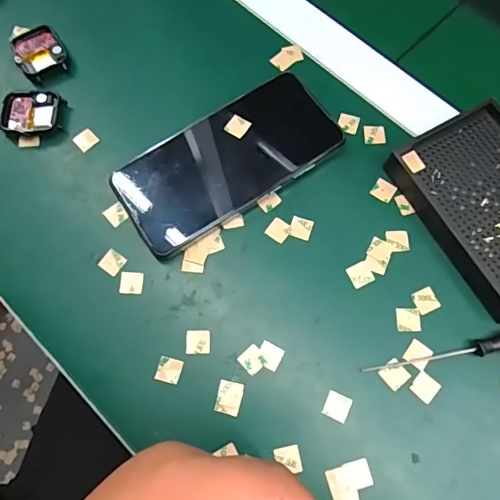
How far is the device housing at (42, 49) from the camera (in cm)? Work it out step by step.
Opposite edges: (14, 61), (64, 45)
True size parallel to the image plane ≈ 4.2 cm
Size in the image = √((64 - 14)² + (61 - 45)²) = 52 px
Focal length ≈ 460 px
Depth = focal length · true size / size in the image = 460 · 4.2 / 52 = 37.2 cm
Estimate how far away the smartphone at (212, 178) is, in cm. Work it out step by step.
Opposite edges: (131, 221), (319, 104)
True size parallel to the image plane ≈ 16.2 cm
Size in the image = √((319 - 131)² + (221 - 104)²) = 221 px
Depth = focal length · true size / size in the image = 460 · 16.2 / 221 = 33.7 cm
